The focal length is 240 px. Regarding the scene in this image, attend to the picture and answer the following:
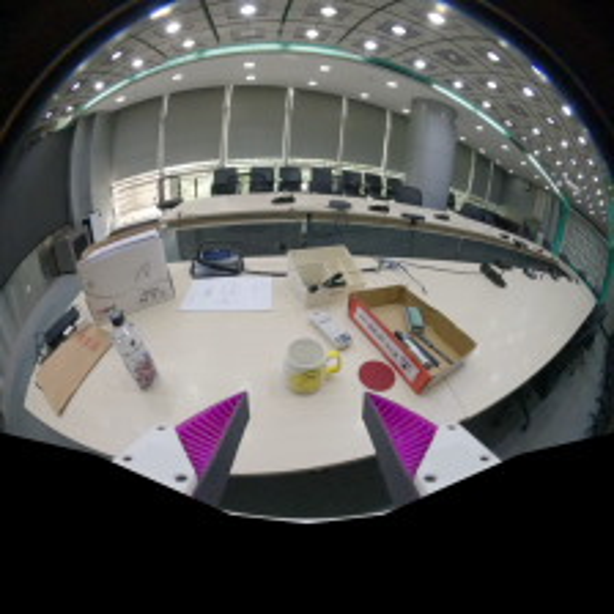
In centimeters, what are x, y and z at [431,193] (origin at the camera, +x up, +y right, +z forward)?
(218.1, 238.9, 381.8)

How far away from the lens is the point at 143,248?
0.56 metres

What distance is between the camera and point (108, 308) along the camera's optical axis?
0.55 m

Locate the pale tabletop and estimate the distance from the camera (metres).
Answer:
(234,344), 0.575 metres

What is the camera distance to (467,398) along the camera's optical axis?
457 mm

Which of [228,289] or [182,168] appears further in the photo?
[182,168]

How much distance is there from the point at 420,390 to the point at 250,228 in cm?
224.5

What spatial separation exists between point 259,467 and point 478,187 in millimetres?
9526

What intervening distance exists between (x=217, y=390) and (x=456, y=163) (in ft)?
27.39

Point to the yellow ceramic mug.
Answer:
[313, 363]

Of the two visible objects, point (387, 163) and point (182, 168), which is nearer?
point (182, 168)

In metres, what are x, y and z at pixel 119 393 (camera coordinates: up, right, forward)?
(-0.203, -0.438, 0.389)

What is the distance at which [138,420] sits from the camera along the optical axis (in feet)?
1.15

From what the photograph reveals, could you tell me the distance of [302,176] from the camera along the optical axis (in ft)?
16.25

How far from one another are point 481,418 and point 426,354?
1.38 metres

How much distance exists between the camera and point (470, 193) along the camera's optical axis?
612.6 cm

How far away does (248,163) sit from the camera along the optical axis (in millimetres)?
4373

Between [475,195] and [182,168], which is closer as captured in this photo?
[182,168]

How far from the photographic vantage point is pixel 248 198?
2269 millimetres
